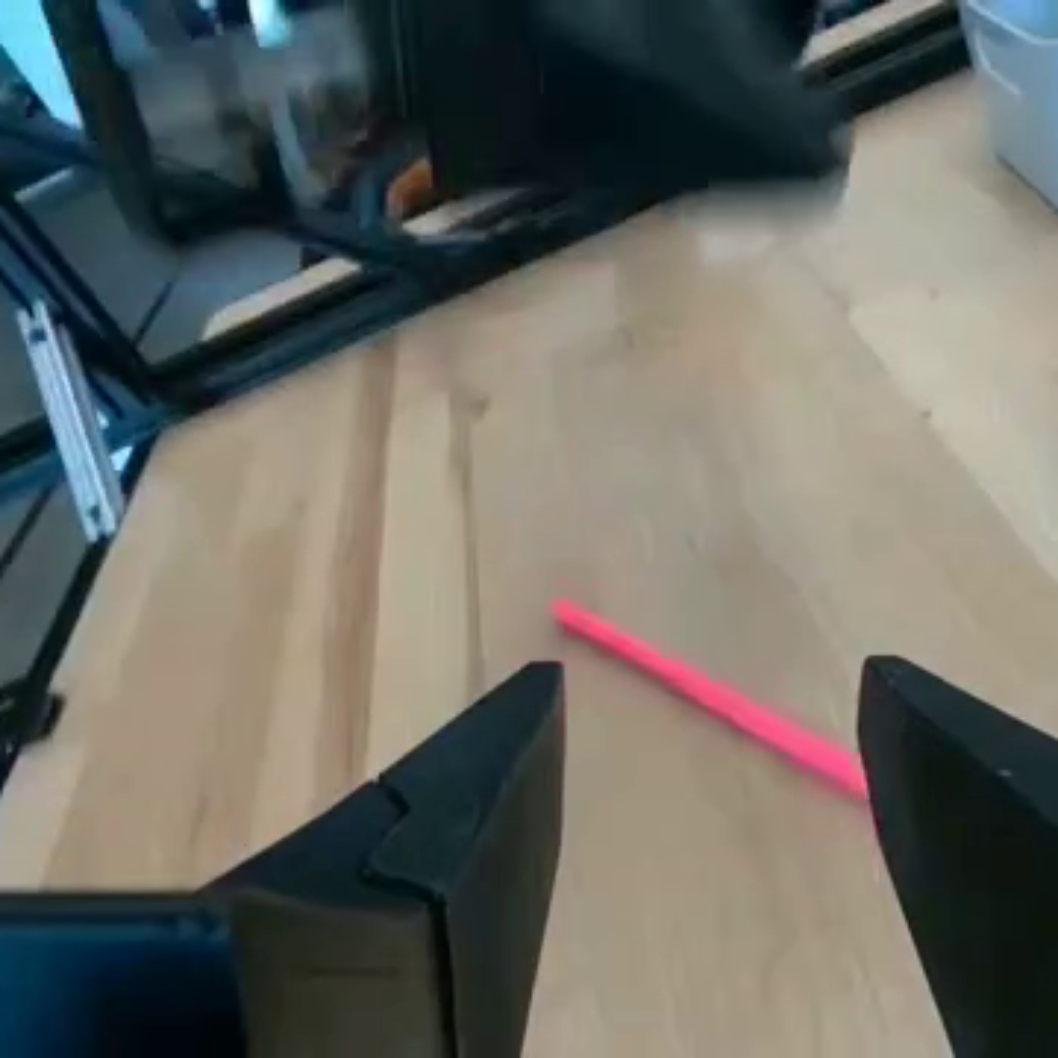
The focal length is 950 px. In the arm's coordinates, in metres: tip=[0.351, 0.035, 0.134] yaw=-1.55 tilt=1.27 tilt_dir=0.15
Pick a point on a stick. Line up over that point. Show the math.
Stick: pixel (706, 692)
Going straight down, the gripper lands: below the image
Error right in the image ≈ -0.041 m
Error up in the image ≈ 0.128 m
Image right, in the arm's axes = (cos(yaw), sin(yaw)) = (cos(-1.55), sin(-1.55)) = (0.021, -1.000)
Image up, in the arm's axes = (-sin(yaw), cos(yaw)) = (1.000, 0.021)
Move = error right × image right + error up × image up = -0.041 × (0.021, -1.000) + 0.128 × (1.000, 0.021) = (0.127, 0.044) m
New position = tip + move = (0.351, 0.035) + (0.127, 0.044) = (0.478, 0.079) m
Length of the move = √(0.127² + 0.044²) = 0.134 m
Lined up already (within 0.02 m)? 0.134 ≥ 0.02, so no
